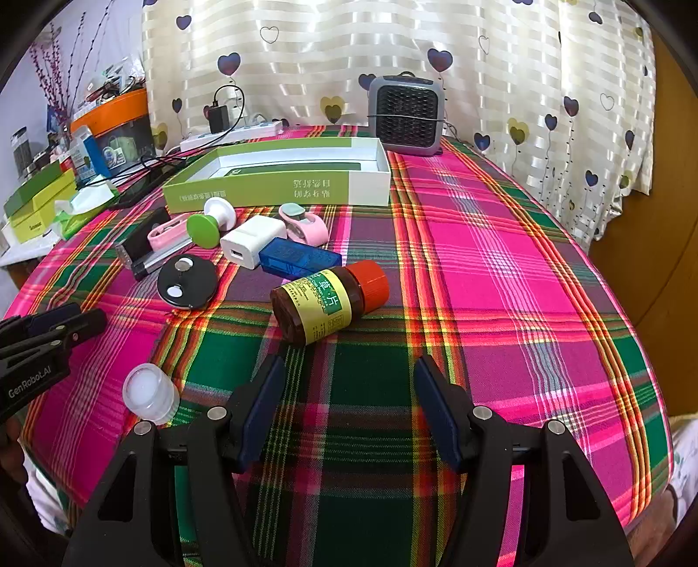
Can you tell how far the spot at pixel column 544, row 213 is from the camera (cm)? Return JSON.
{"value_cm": 26.4}
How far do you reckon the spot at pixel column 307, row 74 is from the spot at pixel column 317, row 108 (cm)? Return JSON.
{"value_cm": 9.7}
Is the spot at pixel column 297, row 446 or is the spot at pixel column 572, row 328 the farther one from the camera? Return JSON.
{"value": "spot at pixel column 572, row 328"}
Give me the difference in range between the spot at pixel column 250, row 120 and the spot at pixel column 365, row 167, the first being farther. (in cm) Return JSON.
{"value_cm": 18.3}
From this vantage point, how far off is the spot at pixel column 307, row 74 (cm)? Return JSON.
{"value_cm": 47.5}
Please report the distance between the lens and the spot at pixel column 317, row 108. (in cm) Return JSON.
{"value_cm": 54.5}
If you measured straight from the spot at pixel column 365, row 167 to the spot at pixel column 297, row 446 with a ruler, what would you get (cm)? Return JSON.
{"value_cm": 32.0}
